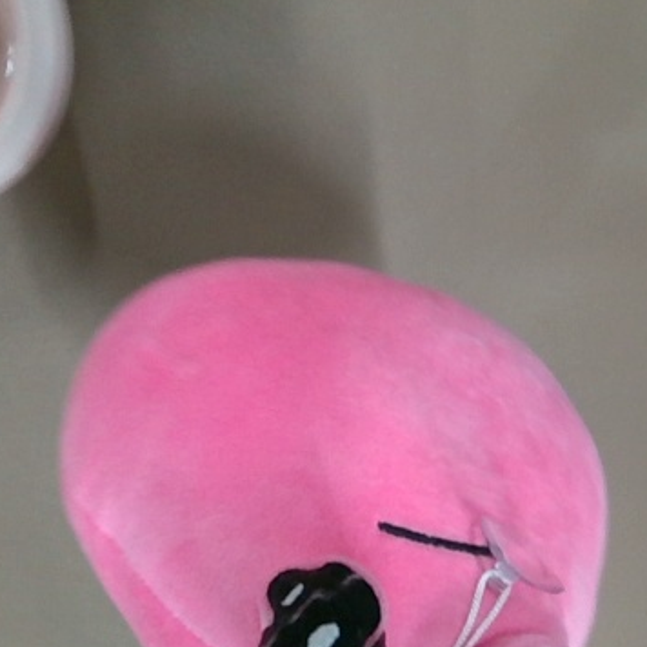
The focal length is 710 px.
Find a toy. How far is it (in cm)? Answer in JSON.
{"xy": [318, 460], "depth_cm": 19.5}
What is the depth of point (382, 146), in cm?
40.2
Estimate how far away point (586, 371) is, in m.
0.50
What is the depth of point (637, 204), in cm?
46.0
